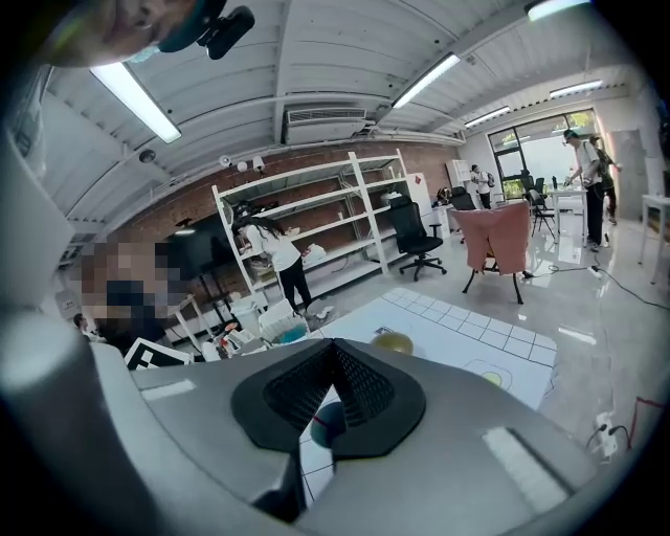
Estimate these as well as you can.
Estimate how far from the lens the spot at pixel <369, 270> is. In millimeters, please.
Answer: around 2456 mm
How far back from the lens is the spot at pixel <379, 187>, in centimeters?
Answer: around 268.2 cm
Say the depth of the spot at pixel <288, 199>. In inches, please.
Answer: around 98.2 in
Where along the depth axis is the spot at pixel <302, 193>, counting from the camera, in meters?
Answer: around 2.549 m
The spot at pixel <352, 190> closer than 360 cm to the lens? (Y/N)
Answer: Y
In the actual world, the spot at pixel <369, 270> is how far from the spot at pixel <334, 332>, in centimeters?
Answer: around 198.4 cm
